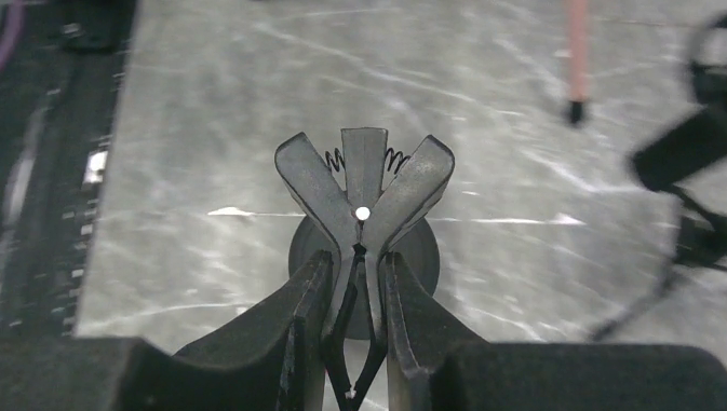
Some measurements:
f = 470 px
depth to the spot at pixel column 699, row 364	33 mm
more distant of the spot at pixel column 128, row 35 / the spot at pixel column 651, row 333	the spot at pixel column 128, row 35
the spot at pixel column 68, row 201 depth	413 mm
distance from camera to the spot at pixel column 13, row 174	416 mm
